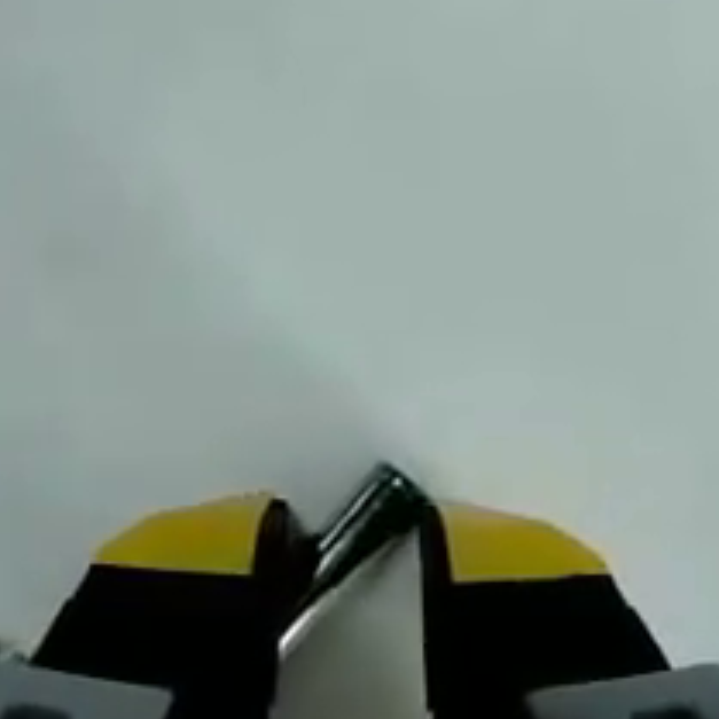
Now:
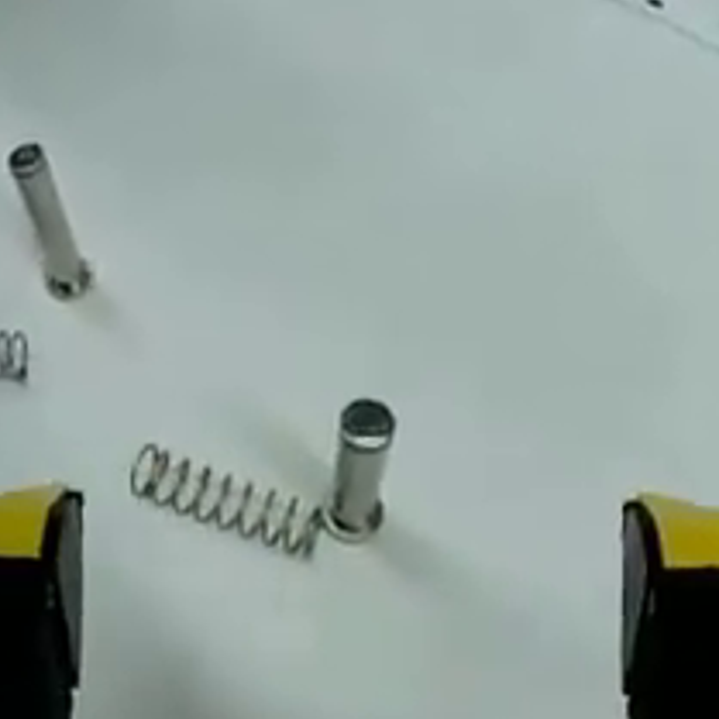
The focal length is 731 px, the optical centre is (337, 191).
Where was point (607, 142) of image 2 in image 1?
[708, 52]
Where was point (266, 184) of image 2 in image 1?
[159, 127]
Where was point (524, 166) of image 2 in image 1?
[581, 93]
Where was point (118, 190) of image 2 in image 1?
out of view
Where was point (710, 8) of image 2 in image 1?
out of view
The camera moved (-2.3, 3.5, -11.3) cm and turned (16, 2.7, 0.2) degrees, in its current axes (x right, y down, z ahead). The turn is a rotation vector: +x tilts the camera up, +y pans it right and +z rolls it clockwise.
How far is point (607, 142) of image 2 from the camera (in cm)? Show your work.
In image 1: (708, 52)
Lens distortion: too large to triangulate
Depth by eye ≈ 30.6 cm
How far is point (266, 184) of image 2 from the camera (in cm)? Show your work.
In image 1: (159, 127)
Lens distortion: small
With the camera's turn undone = (159, 127) rotated by (-16, -2.7, -0.2) degrees = (119, 334)
Disparity in y = 334 - 184 = 150 px
Pixels from centre = 334 - 191 = 143 px
Depth = (focal length × move down - pixels from centre × move ahead) / disparity = (731 × 3.5 - 143 × (-11.3)) / 150 = (2558.5 - (-1615.9)) / 150 = 4174.4 / 150 = 27.8 cm
